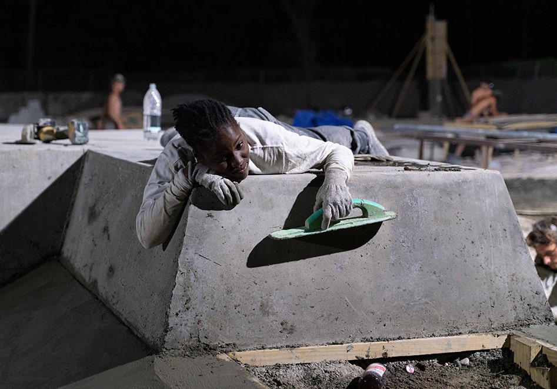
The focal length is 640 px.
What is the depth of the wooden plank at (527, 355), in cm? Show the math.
Endpoints: (511, 335), (540, 352)
Physical span ~ 16.9 cm
Apparent span = sqrt((540 - 511)**2 + (352 - 335)**2) = 34 px
Distance from the camera = focal length * physical span / apparent span = 640 * 16.9 / 34 = 318.1 cm
